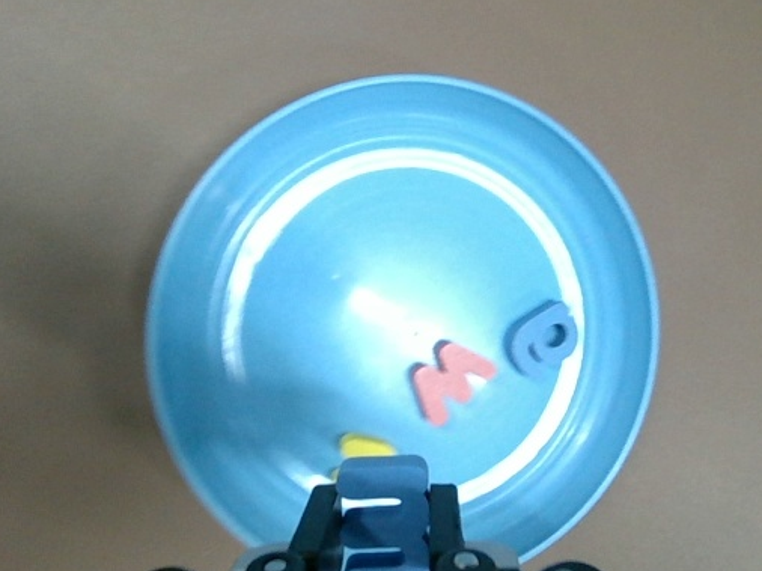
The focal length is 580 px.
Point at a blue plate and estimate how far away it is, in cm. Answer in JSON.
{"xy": [405, 270], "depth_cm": 23.9}
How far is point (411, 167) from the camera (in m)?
0.24
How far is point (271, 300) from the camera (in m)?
0.23
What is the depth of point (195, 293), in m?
0.21
